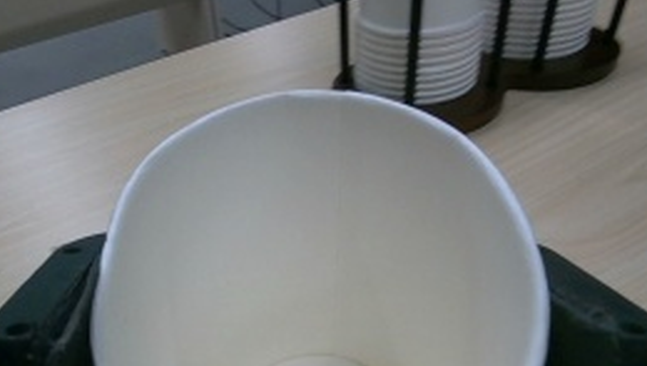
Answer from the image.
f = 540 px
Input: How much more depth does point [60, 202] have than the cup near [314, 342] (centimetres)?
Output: Approximately 14.5 centimeters
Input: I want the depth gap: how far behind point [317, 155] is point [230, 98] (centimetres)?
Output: Approximately 28.6 centimeters
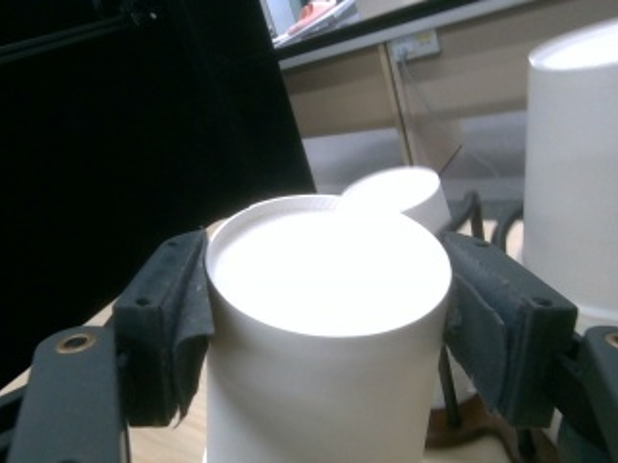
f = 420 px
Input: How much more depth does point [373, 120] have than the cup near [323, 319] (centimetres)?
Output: Approximately 165.9 centimeters
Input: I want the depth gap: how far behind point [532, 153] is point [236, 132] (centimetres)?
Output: Approximately 122.0 centimeters
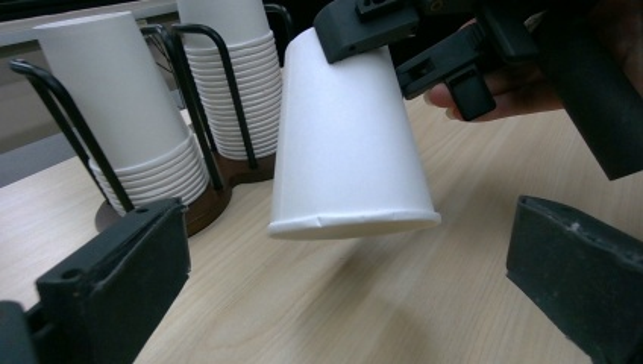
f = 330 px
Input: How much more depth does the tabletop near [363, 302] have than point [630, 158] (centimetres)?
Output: Approximately 4.0 centimeters
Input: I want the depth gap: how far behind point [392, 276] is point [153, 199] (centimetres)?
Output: Approximately 4.1 centimeters
